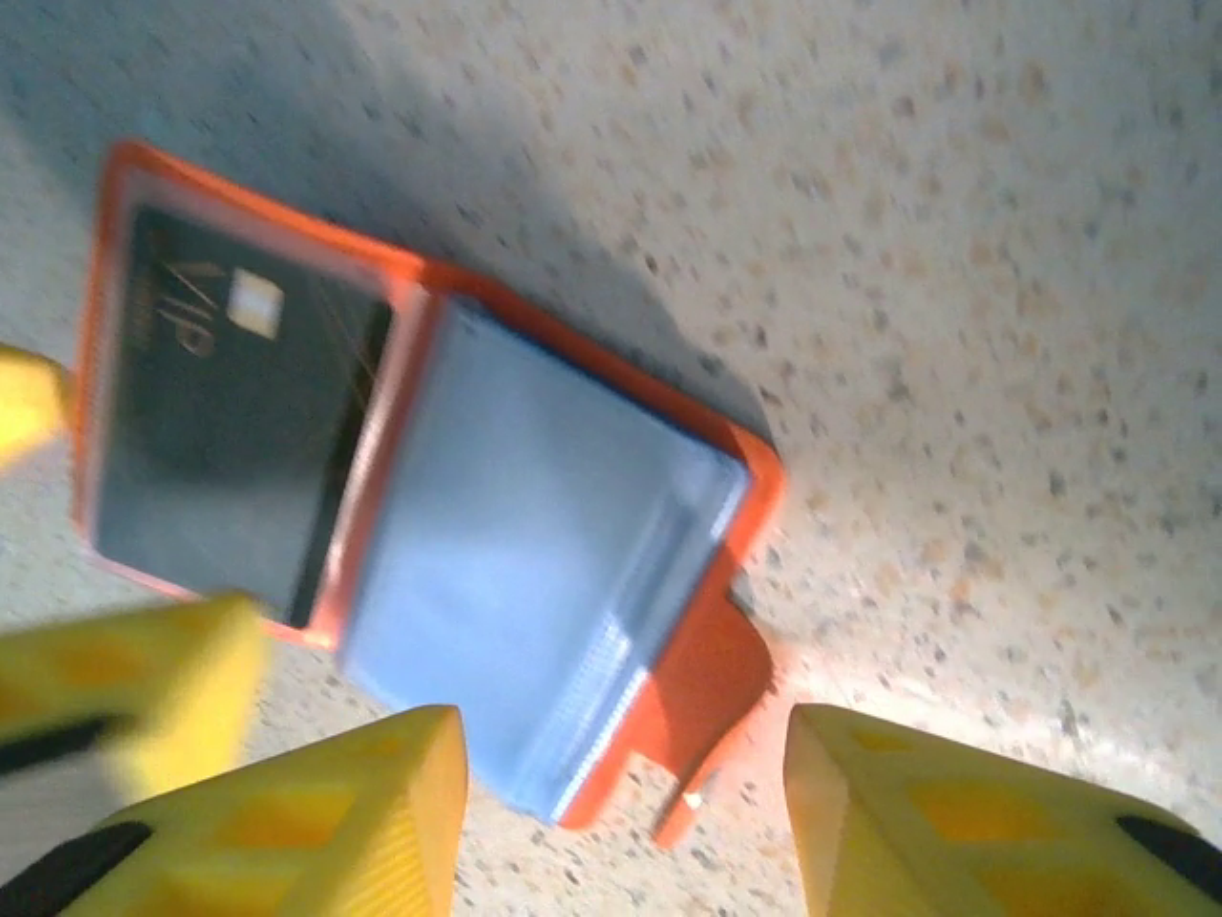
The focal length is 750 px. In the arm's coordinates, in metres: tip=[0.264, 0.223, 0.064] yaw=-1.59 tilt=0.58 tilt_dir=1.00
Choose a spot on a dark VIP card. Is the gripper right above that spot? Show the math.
Dark VIP card: pixel (243, 371)
Where the gripper would land: (761, 612)
Offset right in the picture ≈ -0.100 m
Offset up in the picture ≈ 0.045 m
Picture right, in the arm's axes = (cos(yaw), sin(yaw)) = (cos(-1.59), sin(-1.59)) = (-0.019, -1.000)
Picture up, in the arm's axes = (-sin(yaw), cos(yaw)) = (1.000, -0.019)
Move = offset right × picture right + offset up × picture up = -0.100 × (-0.019, -1.000) + 0.045 × (1.000, -0.019) = (0.047, 0.099) m
New position = tip + move = (0.264, 0.223) + (0.047, 0.099) = (0.311, 0.322) m
Length of the move = √(0.047² + 0.099²) = 0.110 m
Lined up (within 0.02 m)? 0.110 ≥ 0.02, so no
